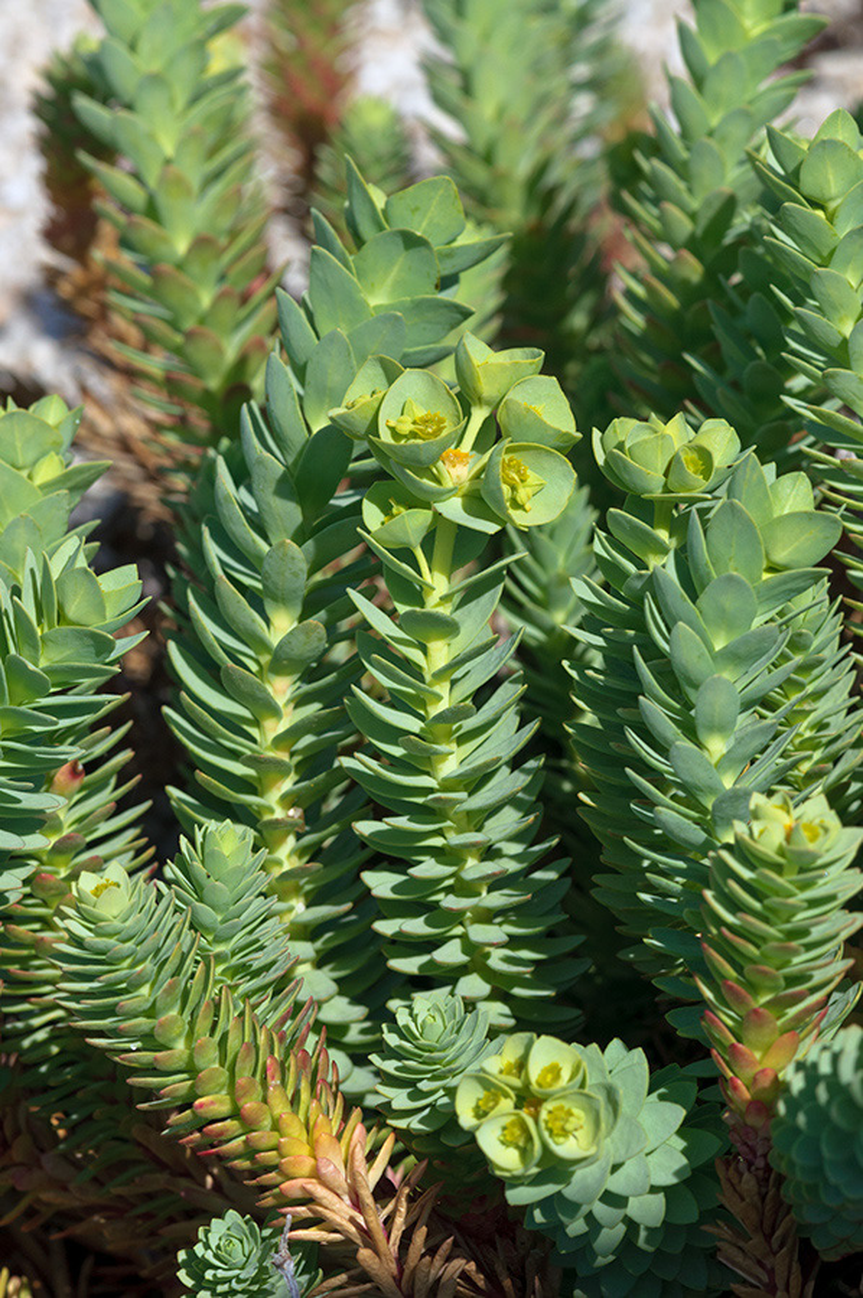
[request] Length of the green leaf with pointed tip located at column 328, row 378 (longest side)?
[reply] Around 0.9 in, longest side.
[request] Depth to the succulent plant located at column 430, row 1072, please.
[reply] Its depth is about 14.8 in.
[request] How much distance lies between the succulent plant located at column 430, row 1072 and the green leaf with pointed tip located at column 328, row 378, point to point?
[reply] Estimated: 6.0 in.
